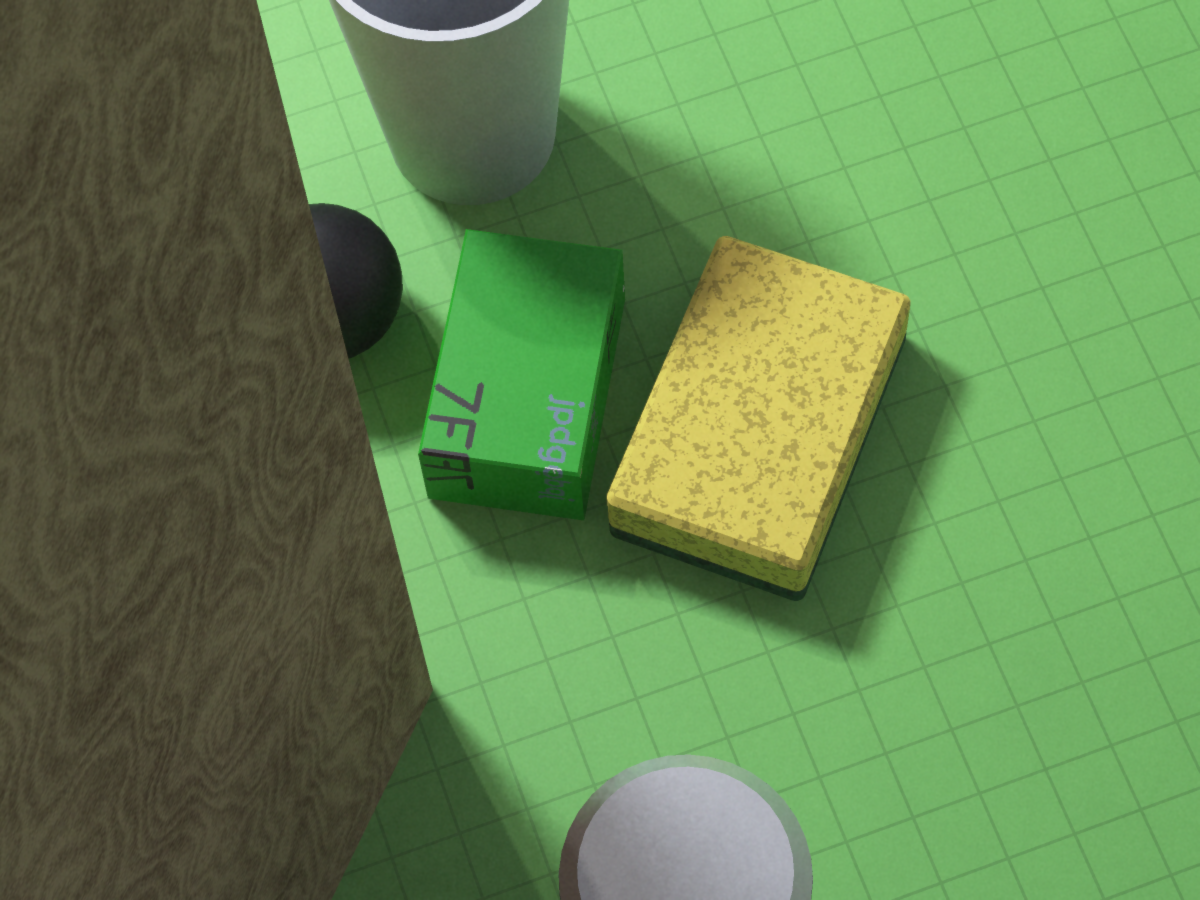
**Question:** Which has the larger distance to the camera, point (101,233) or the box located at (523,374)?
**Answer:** box located at (523,374)

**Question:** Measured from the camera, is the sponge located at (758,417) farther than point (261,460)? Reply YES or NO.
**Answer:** YES

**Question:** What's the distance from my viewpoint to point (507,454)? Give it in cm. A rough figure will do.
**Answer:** 75

